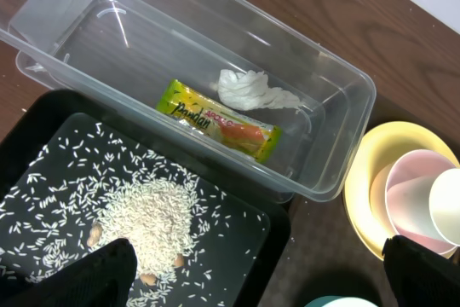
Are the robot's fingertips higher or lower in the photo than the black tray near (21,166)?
Lower.

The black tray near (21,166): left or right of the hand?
Left.

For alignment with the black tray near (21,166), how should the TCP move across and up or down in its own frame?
Left 229 mm, down 56 mm.

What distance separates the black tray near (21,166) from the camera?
266 mm.

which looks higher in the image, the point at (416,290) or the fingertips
The fingertips.

